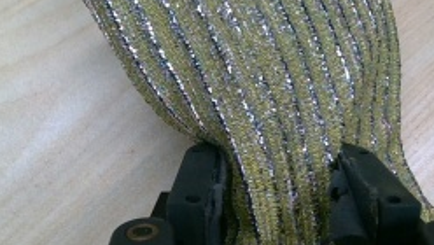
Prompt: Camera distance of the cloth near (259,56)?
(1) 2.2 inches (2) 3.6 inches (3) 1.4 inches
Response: 2

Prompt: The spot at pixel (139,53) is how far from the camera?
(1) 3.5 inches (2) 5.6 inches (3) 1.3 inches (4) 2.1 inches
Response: 1

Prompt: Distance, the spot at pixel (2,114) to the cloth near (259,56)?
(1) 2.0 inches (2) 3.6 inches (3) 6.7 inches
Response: 2

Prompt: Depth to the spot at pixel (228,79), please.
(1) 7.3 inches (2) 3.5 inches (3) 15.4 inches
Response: 2

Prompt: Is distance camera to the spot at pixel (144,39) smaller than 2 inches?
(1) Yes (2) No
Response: 2

